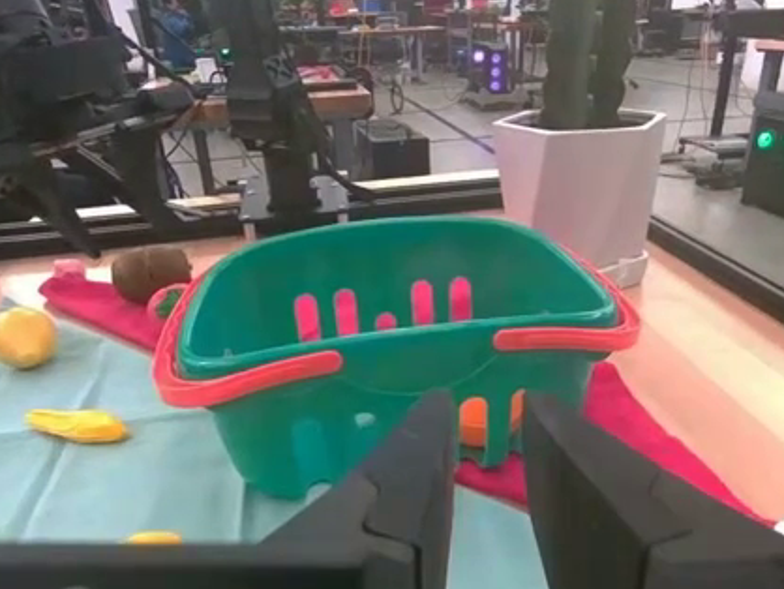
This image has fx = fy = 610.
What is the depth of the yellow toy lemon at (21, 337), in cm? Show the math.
True span ≈ 4.5 cm
Edges: (21, 308), (21, 368)
Apparent span = 368 - 308 = 60 px
Depth = focal length · true span / apparent span = 610 · 4.5 / 60 = 45.8 cm
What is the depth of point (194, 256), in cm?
65.8
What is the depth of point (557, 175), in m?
0.479
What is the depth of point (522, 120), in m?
0.525
